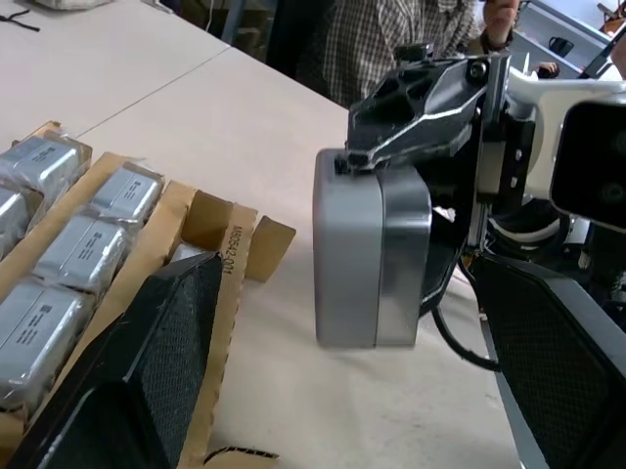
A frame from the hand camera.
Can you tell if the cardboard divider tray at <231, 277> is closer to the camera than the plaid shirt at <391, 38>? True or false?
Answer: True.
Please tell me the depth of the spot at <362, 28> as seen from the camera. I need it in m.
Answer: 0.877 metres.
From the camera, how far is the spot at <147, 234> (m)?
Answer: 0.206 metres.
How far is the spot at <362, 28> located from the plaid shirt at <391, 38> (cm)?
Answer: 7.2 centimetres.
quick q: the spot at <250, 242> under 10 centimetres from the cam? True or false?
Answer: False.
